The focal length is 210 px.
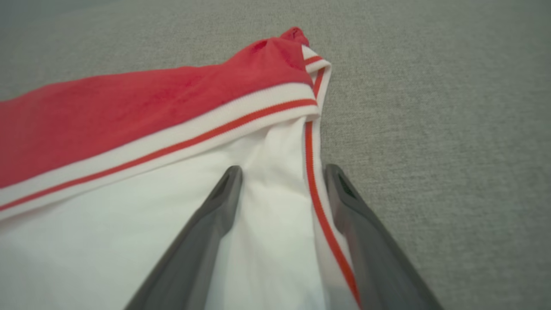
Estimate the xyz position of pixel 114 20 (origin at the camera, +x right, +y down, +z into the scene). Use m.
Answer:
(-0.166, -0.138, 0.212)

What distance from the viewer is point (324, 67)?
12.8cm

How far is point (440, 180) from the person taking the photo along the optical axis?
0.299 ft

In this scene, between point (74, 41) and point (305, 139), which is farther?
point (74, 41)

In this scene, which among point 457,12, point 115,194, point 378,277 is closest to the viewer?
point 378,277

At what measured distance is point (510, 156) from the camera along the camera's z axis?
0.306 feet

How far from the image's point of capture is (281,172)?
9.5 centimetres

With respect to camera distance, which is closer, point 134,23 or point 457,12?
point 457,12

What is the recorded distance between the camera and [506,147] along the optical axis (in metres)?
0.10

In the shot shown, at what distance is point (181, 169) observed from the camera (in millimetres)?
104

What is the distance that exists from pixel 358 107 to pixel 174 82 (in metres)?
0.11

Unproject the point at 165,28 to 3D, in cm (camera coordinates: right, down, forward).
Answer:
(-9.6, -10.9, 18.2)

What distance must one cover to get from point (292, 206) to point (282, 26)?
0.14 m

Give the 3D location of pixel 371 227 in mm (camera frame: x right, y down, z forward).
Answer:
(32, 25, 71)

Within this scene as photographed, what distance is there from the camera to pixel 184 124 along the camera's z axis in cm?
10.8

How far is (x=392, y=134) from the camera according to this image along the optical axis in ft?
0.34

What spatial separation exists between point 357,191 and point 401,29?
133mm

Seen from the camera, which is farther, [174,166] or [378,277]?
[174,166]

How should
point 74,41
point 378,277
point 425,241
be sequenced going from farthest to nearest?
point 74,41 → point 425,241 → point 378,277

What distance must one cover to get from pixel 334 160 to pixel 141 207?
92 millimetres

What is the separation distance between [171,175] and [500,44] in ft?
0.73

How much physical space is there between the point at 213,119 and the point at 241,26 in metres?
0.11

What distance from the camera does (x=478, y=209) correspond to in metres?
0.08
